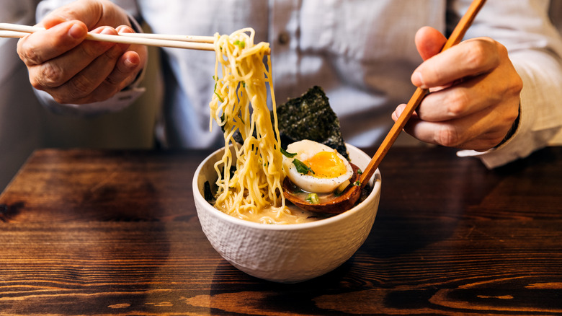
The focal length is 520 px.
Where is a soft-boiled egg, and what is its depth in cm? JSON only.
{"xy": [315, 167], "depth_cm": 43.1}
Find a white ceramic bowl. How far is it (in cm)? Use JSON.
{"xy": [287, 239], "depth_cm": 35.6}
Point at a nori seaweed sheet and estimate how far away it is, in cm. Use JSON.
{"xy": [308, 122], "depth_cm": 47.4}
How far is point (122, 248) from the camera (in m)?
0.452
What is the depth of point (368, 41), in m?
0.623
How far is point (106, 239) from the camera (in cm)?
46.3
